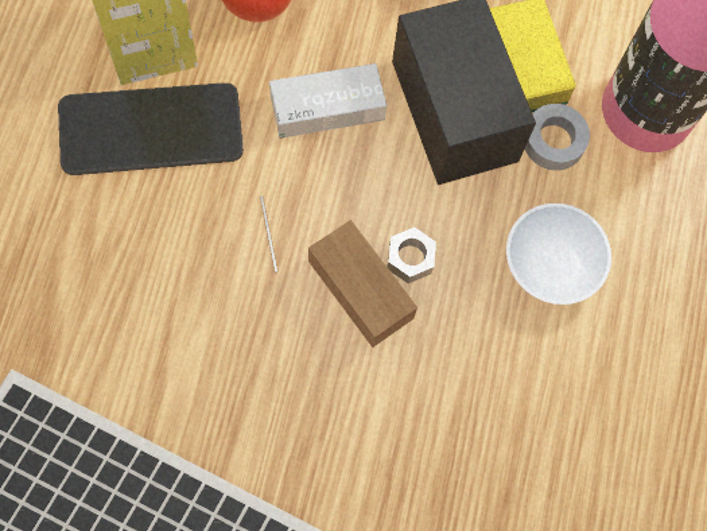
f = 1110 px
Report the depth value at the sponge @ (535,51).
I'd estimate 98.7cm.
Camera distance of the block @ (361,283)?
Maybe 91.4cm.
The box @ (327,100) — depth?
The depth is 97.1cm.
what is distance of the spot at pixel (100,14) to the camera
Roughly 88.6cm.
